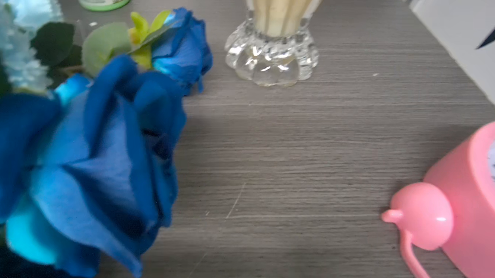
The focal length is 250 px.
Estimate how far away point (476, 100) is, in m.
0.227
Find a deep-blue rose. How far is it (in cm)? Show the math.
Location: (69, 169)
Edge pixels: (52, 264), (94, 80)
Size in pixels = sqrt((94 - 52)^2 + (264 - 80)^2) = 189 px
Actual size ≈ 5.8 cm
Depth = focal length * actual size / size in pixels = 250 * 5.8 / 189 = 7.7 cm
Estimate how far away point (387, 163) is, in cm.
18.4
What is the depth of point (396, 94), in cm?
23.0
